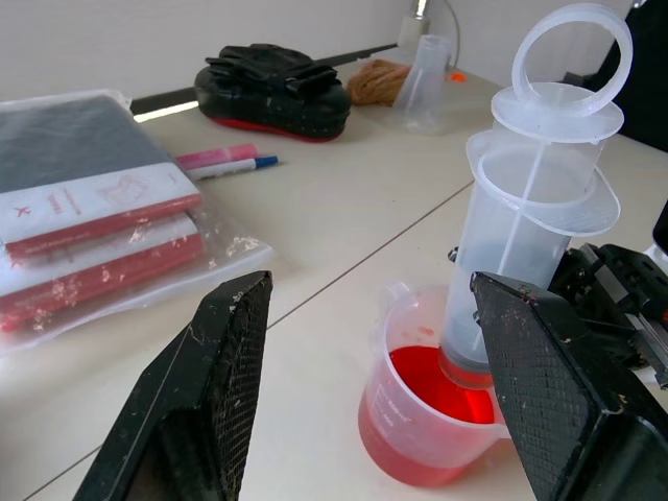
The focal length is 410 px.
Prompt: Please report the distance between the lens and the wider cup @ x=418, y=419. [millimetres] Digits only.
Response: 222

Prompt: What's the straight distance from the surface at x=533, y=481 over to the wider cup @ x=418, y=419 (millimetres)? Digits only.
Response: 159

Prompt: Is it the surface at x=207, y=347 or the surface at x=317, y=127 that's closer to the camera?
Response: surface at x=207, y=347

Prompt: Guess how far the surface at x=209, y=103 is from the lens. [millimetres] Digits only.
Response: 580

Prompt: Which has the larger depth value, the surface at x=625, y=263 or the surface at x=533, y=481?
Response: surface at x=625, y=263

Prompt: Give me the depth of the surface at x=17, y=328. [millimetres] Digits only.
Response: 317

Prompt: Tell me the distance from the viewpoint to the surface at x=32, y=478. [millimetres] Digits only.
Response: 253

